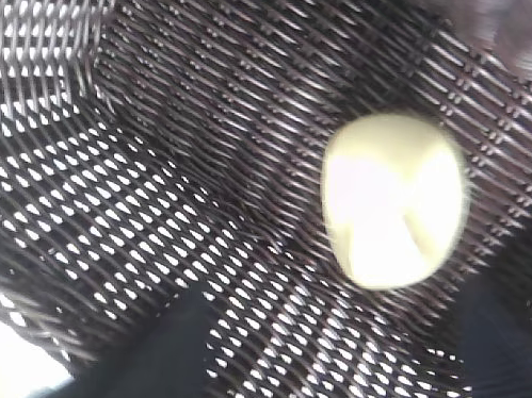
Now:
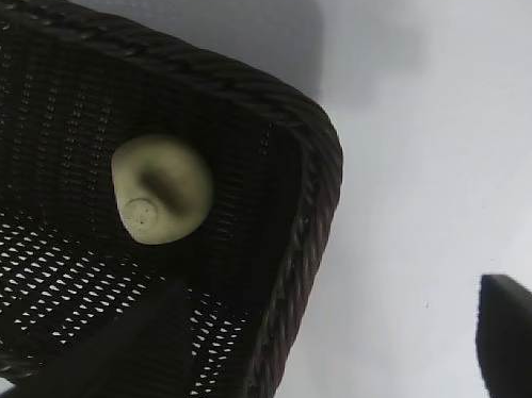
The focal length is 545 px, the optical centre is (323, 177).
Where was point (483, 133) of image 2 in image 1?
out of view
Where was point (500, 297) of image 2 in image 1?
on the gripper
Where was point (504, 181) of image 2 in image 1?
out of view
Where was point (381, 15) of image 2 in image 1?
out of view
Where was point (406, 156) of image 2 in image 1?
out of view
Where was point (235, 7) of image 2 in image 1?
out of view
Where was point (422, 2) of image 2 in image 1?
out of view
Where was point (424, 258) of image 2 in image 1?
out of view
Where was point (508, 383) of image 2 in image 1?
on the gripper
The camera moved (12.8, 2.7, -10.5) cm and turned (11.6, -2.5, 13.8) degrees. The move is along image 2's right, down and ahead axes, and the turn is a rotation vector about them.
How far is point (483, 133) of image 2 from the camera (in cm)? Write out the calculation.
Match in image 1: out of view, so can't triangulate
Depth ≈ 28.1 cm
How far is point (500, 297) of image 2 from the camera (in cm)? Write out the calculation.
Match in image 1: it moves with the camera, so can't triangulate
Depth ≈ 10.7 cm
